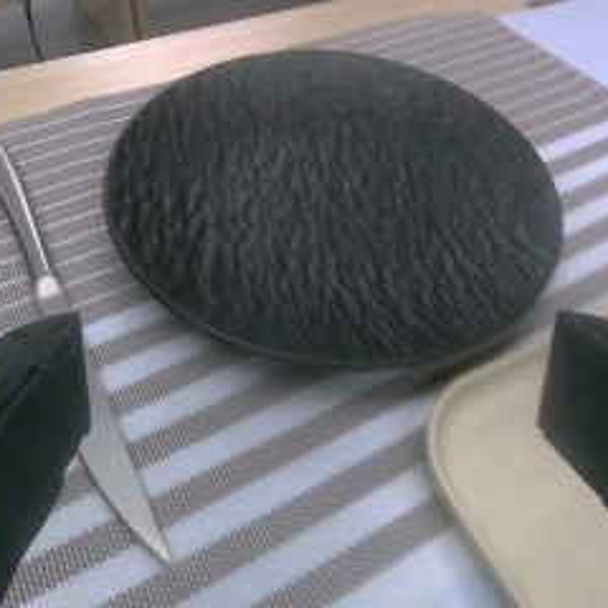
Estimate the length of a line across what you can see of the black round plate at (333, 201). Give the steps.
True span ≈ 20.4 cm
Edge pixels: (105, 210), (561, 210)
Span in the image = 561 − 105 = 456 px
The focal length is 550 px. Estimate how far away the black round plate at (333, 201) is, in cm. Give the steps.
Distance from the camera = focal length × true span / span in the image = 550 × 20.4 / 456 = 24.6 cm
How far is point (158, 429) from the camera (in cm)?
20.2
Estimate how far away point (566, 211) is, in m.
0.276
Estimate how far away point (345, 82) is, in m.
0.306
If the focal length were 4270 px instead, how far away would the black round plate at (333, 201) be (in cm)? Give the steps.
Distance from the camera = focal length × true span / span in the image = 4270 × 20.4 / 456 = 191.0 cm
